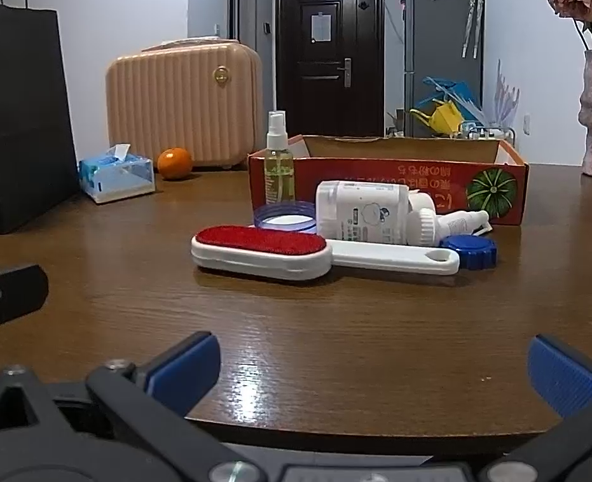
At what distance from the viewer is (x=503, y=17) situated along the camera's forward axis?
89.14 inches

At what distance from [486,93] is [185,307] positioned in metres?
3.002

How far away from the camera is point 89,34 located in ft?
9.580

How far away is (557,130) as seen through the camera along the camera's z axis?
4.984 ft

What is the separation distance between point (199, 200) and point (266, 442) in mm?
484

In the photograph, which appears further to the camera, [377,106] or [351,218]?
[377,106]

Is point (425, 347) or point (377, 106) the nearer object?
point (425, 347)

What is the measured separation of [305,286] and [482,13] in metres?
3.159

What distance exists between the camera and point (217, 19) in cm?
330.3

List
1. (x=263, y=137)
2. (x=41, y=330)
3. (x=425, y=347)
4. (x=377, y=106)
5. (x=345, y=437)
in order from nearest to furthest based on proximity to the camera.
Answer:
(x=345, y=437) < (x=425, y=347) < (x=41, y=330) < (x=263, y=137) < (x=377, y=106)

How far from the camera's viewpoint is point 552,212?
1.724 ft

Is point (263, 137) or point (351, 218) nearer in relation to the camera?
point (351, 218)

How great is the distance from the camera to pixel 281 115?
18.94 inches

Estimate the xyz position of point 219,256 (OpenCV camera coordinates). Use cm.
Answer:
(-6.5, 1.3, 39.7)

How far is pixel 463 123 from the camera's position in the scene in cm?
254.5

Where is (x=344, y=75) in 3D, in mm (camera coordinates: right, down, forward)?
(484, -1746, 4777)

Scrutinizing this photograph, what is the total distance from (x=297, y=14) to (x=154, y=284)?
16.156 ft

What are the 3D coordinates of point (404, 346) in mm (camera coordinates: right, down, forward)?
(66, 65, 281)

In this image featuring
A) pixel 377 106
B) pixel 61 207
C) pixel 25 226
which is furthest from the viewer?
pixel 377 106

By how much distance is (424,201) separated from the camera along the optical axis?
450 mm

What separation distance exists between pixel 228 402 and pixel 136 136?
0.735 m

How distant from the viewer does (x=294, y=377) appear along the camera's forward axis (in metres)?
0.261

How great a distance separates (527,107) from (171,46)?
5.500ft
